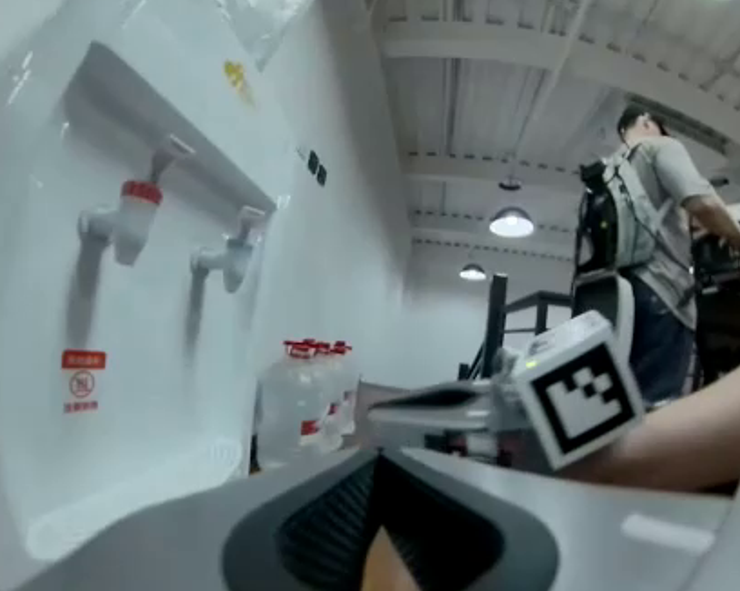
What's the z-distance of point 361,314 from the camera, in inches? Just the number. 96.1
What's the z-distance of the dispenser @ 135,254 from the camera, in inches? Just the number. 5.0
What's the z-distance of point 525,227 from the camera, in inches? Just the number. 118.9
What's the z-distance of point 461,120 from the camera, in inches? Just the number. 108.2
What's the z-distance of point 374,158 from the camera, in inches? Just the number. 92.2
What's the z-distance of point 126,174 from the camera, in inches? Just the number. 5.7
